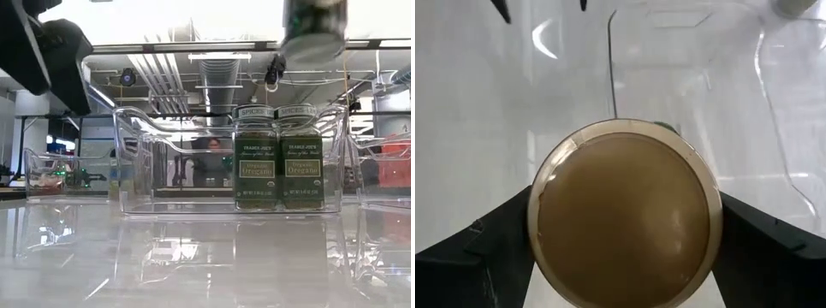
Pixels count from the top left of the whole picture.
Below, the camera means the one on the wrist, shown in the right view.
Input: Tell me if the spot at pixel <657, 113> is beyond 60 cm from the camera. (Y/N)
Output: N.
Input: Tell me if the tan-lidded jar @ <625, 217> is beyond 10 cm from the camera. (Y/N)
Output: N.
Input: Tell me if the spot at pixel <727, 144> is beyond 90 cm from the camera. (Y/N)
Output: N.
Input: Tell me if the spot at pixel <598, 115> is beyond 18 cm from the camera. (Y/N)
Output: Y.
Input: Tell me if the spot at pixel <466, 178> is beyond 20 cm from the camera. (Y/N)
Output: Y.
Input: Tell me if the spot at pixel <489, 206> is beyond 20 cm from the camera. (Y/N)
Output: Y.
